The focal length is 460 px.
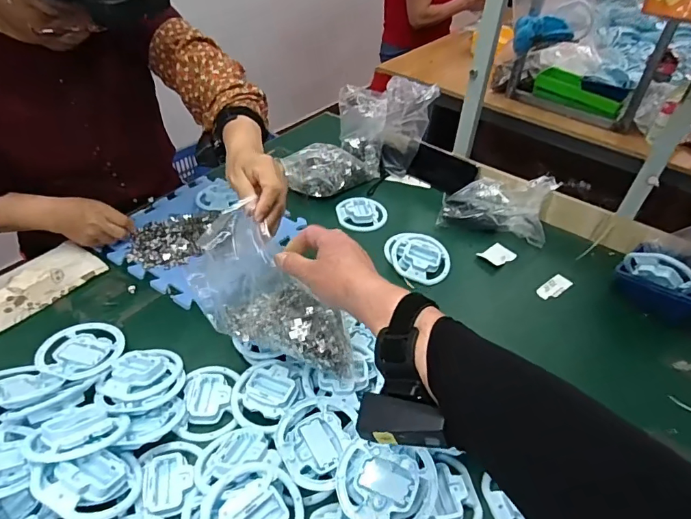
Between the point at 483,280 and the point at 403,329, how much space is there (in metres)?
0.516

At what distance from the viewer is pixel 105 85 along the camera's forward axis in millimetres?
796

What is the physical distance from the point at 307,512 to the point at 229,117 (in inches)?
20.59

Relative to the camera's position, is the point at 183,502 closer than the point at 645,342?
Yes

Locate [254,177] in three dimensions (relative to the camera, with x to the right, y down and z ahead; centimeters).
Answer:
(-10.8, -9.7, 54.1)

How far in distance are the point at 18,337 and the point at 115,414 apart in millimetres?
254

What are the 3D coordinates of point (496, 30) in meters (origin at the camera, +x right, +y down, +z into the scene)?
(0.271, -0.411, 0.818)

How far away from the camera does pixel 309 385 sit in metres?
0.600

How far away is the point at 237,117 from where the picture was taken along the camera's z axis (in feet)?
2.147

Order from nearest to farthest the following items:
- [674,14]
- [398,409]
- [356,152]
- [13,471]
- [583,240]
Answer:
[398,409]
[13,471]
[674,14]
[583,240]
[356,152]

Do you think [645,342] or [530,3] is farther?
[530,3]

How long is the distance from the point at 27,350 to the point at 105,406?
202 mm

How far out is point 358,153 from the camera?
1.047 meters

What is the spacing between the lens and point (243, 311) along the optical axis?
1.996 feet

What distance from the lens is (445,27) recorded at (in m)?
2.220

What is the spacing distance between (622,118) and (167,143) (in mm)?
1231

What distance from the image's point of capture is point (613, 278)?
2.678ft

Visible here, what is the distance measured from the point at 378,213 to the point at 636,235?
0.492 meters

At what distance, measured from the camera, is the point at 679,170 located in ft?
4.115

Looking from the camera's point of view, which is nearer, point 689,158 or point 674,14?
point 674,14

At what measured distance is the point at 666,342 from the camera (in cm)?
74.5

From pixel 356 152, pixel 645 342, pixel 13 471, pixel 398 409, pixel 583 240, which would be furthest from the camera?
pixel 356 152

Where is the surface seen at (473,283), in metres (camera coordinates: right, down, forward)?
(0.231, 0.042, 0.820)
